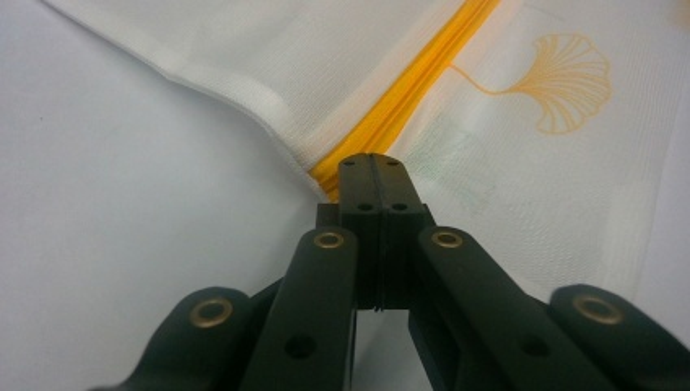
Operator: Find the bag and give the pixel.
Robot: (528,163)
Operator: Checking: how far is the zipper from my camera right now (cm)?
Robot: 12.9 centimetres
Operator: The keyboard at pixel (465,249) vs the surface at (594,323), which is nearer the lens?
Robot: Keyboard not found
